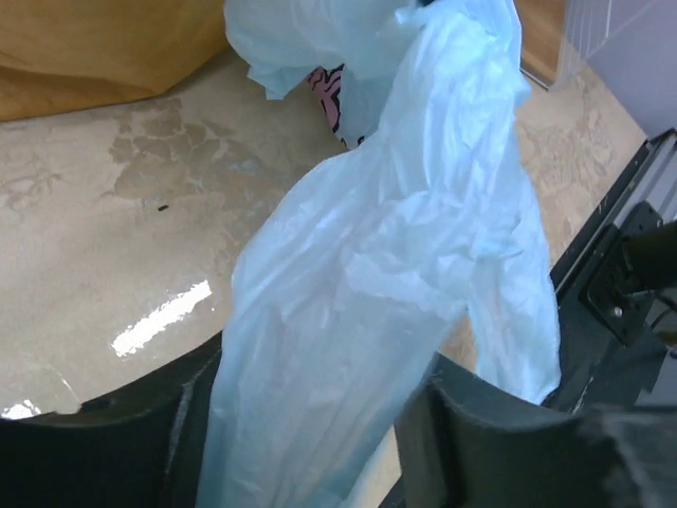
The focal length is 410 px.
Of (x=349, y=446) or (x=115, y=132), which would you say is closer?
(x=349, y=446)

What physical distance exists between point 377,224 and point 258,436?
0.186 feet

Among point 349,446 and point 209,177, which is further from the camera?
point 209,177

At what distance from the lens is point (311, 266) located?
10.4 centimetres

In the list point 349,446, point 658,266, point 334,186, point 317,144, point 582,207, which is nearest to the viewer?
point 349,446

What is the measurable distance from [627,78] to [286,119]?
545 millimetres

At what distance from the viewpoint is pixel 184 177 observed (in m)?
0.288

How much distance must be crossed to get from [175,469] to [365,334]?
0.148ft

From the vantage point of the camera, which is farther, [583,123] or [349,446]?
[583,123]

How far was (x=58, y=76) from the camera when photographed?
0.805 feet

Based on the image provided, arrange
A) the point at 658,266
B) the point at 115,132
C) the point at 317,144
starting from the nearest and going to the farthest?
the point at 115,132, the point at 317,144, the point at 658,266

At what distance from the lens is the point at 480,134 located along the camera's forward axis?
10.9cm

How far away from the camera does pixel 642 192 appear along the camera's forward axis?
518mm

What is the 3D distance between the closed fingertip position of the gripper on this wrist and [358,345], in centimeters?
5.6

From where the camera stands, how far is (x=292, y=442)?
0.092m

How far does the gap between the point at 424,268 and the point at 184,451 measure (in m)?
0.063

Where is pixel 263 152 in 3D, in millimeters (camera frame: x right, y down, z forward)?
(-63, -81, 320)

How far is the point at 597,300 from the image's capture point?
1.323 ft

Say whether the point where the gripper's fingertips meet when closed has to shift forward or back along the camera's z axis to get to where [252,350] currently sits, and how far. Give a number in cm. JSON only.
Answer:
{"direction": "back", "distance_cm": 4.9}

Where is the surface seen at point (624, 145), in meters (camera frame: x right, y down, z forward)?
(0.374, -0.150, 0.546)

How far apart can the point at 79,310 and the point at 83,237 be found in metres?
0.046

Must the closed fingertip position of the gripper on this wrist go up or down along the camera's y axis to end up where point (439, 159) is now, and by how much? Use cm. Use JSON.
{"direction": "up", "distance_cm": 4.9}

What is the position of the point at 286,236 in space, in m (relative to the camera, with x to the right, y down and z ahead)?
(-0.016, -0.006, 0.111)

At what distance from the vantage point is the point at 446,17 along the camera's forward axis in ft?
0.373

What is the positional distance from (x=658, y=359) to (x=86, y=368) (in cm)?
50.1

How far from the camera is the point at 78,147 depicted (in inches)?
10.49

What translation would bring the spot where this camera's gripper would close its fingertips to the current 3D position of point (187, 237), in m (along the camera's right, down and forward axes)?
(-0.097, -0.038, 0.127)
